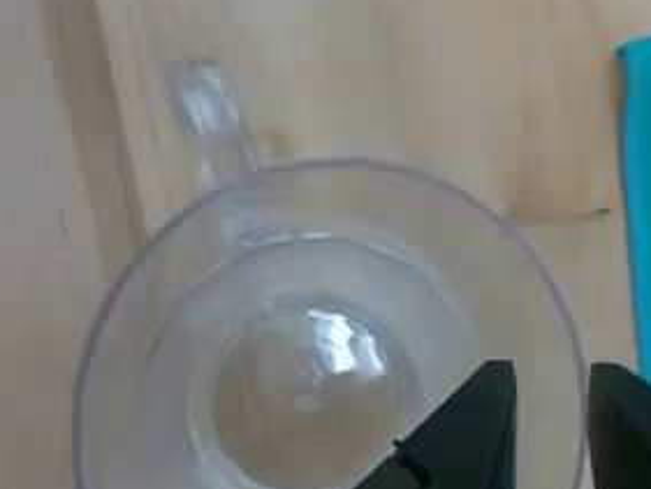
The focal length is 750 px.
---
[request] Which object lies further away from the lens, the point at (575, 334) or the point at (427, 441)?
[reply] the point at (575, 334)
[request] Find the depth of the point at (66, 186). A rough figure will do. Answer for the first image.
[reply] 19 cm
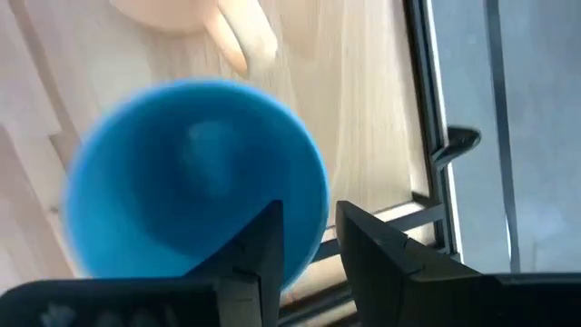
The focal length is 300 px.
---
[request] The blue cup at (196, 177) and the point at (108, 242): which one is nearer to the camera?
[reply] the point at (108, 242)
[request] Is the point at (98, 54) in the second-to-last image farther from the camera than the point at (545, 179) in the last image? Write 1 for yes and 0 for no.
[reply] 0
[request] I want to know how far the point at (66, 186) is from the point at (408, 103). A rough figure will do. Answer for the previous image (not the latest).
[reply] 8 cm
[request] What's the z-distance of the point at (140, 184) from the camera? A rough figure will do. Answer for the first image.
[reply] 19 cm
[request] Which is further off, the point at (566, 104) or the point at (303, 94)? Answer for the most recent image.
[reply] the point at (566, 104)
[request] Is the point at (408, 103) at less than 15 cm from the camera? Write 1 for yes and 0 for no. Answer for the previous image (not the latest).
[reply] 0
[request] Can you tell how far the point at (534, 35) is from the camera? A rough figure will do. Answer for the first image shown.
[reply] 21 cm
